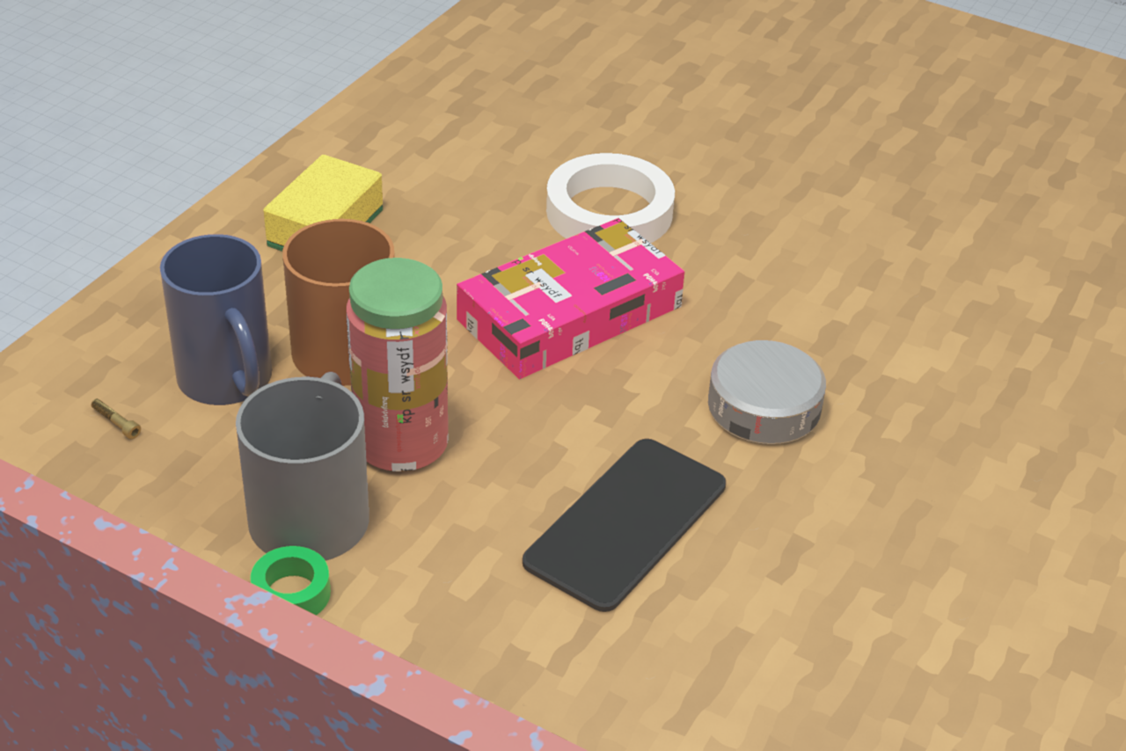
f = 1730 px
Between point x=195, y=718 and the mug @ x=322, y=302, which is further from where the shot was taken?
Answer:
The mug @ x=322, y=302
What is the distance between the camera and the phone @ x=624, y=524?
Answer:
Approximately 119.4 centimeters
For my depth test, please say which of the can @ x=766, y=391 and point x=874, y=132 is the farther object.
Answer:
Point x=874, y=132
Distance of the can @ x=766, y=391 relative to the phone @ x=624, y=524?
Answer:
Approximately 15.6 centimeters
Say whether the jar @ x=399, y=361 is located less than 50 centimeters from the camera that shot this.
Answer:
No
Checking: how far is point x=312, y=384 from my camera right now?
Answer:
Approximately 116.8 centimeters
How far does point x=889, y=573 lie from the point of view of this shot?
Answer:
Approximately 118.0 centimeters
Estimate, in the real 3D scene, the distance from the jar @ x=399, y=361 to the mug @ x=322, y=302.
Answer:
Approximately 11.9 centimeters
